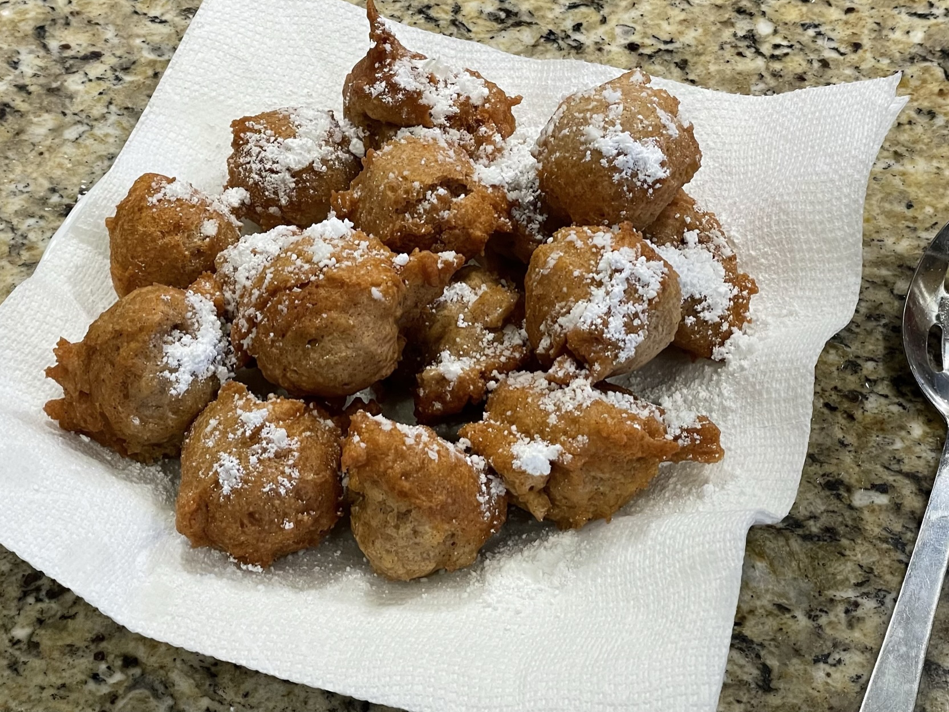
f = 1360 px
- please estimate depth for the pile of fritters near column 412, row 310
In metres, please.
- 0.411 metres
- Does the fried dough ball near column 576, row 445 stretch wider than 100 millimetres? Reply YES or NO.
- NO
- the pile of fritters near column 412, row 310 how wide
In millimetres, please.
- 209 millimetres
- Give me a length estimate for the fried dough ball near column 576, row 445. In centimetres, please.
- 7.4 centimetres
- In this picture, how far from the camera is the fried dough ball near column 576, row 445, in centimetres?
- 38.2 centimetres
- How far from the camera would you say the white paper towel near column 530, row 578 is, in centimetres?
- 38.9 centimetres
